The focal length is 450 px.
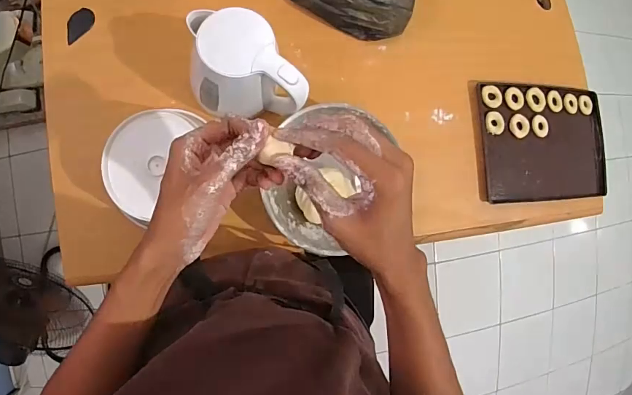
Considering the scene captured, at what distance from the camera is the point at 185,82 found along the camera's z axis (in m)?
0.767

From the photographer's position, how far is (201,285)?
19.33 inches

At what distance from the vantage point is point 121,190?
0.605 meters

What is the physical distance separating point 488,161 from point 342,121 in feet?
2.042

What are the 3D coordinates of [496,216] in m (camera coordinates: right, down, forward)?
(0.373, 0.033, 0.863)

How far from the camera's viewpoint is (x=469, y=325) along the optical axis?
65.02 inches

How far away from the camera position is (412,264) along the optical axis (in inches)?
14.50

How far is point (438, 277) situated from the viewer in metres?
1.604

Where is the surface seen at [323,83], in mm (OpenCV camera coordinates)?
(19, -206, 805)

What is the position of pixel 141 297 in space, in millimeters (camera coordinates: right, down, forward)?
(-142, 83, 343)

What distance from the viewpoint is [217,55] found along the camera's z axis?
0.561 m

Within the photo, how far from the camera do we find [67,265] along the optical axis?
0.715m

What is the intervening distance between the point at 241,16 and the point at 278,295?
367 mm

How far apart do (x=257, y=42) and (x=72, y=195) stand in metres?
0.434

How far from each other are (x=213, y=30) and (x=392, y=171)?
36.9 cm

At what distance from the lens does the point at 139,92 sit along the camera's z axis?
29.57 inches
